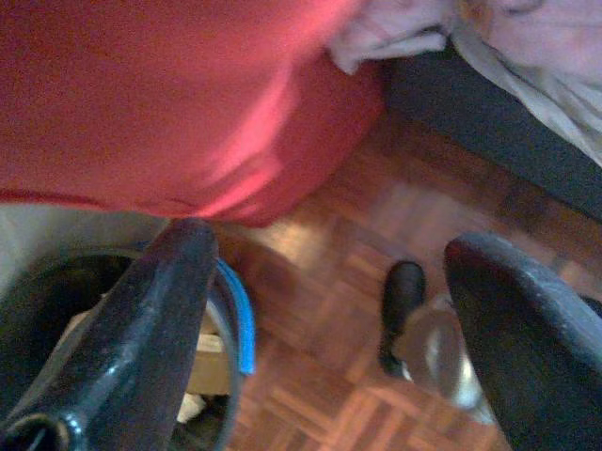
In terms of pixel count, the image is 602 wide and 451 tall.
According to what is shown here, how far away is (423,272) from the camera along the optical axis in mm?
627

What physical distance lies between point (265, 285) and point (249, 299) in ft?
0.120

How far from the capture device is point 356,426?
2.069 ft

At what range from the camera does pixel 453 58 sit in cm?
40.9

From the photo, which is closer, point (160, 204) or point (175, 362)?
point (175, 362)

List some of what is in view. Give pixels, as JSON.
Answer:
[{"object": "dark bin", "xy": [56, 311]}, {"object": "red cushion", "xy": [161, 94]}]

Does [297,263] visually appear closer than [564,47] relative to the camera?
No

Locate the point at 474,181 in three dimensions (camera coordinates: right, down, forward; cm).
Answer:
(29.2, -7.2, 62.6)

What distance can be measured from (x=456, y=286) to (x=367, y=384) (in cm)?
59.9

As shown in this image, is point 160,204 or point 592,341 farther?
point 160,204

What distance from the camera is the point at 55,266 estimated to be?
1.384ft

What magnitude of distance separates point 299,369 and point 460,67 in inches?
20.01

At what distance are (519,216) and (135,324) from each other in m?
0.687

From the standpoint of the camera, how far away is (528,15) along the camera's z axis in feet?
0.910

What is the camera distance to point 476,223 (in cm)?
62.6

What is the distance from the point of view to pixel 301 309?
2.101ft

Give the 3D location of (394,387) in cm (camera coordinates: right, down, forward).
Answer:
(15.9, 27.3, 62.9)

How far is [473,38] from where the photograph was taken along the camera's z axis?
37.2 centimetres
